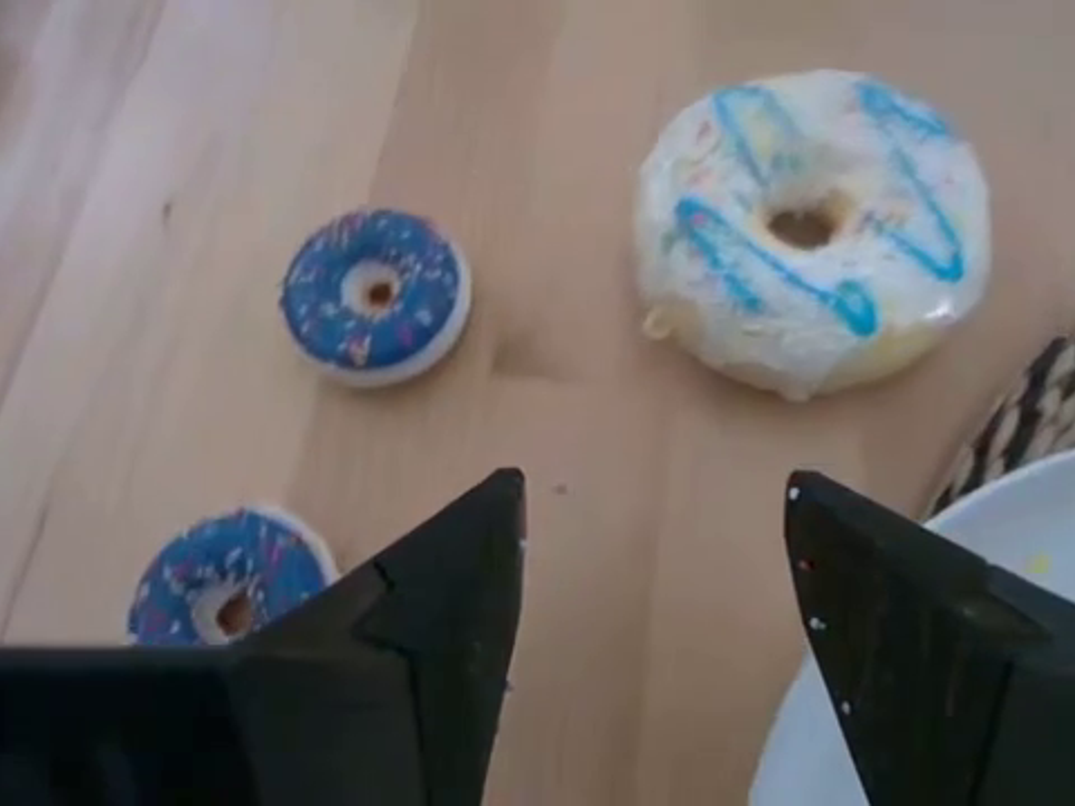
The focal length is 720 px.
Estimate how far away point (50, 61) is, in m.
0.246
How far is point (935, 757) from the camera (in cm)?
6.9
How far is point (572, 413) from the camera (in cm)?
18.3
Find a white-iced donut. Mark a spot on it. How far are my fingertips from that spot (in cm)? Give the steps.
Where the fingertips would meet: pixel (657, 523), depth ~ 10.9 cm
White-iced donut: pixel (811, 200), depth ~ 17.0 cm
Forward = object depth - fingertip depth = 17.0 - 10.9 = 6.1 cm
Right of the fingertips ~ 4.2 cm
Down from the fingertips ~ -6.6 cm
Distance = sqrt(forward**2 + right**2 + down**2) = sqrt(6.1**2 + 4.2**2 + (-6.6)**2) = 9.9 cm
